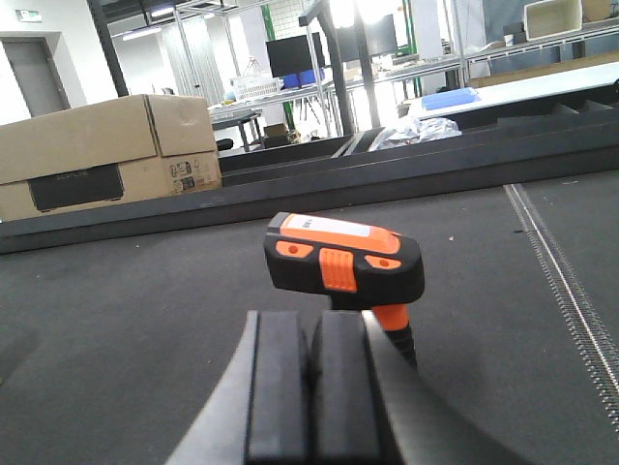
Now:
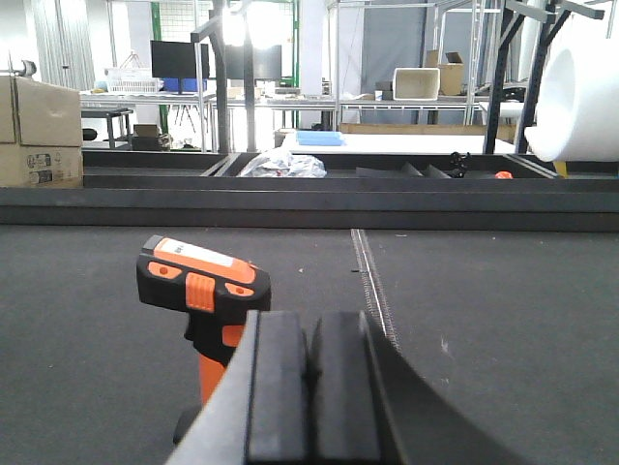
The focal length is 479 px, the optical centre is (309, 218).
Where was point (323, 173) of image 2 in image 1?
[458, 133]
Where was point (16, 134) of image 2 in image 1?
[157, 147]
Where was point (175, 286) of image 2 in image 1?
[308, 265]
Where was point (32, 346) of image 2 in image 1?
[191, 343]
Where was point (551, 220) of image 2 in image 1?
out of view
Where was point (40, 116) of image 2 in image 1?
[174, 127]
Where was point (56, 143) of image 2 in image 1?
[192, 151]
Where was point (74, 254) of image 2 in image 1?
[221, 251]
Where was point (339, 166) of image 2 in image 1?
[476, 123]
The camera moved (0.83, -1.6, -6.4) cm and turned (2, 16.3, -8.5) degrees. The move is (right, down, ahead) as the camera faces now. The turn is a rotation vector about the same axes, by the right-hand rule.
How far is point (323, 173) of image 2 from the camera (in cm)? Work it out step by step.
Same point in image 1: (458, 133)
Lens distortion: small
Corrected for the turn = (458, 133) rotated by (-2, -16.3, 8.5) degrees = (326, 166)
Shift in y = 166 - 173 = -7 px, too small to triangulate
Depth by eye ≈ 169.5 cm
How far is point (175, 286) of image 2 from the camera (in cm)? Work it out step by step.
Same point in image 1: (308, 265)
Lens distortion: small
Corrected for the turn = (308, 265) rotated by (-2, -16.3, 8.5) degrees = (159, 273)
Shift in x = 159 - 175 = -16 px
Pixels from centre = 159 - 309 = -150 px
Depth = (focal length × move right - pixels from centre × move ahead) / shift = (479 × 0.83 - (-150) × (-6.4)) / (-16) = (397.57 - 960) / (-16) = -562.43 / (-16) = 35.2 cm
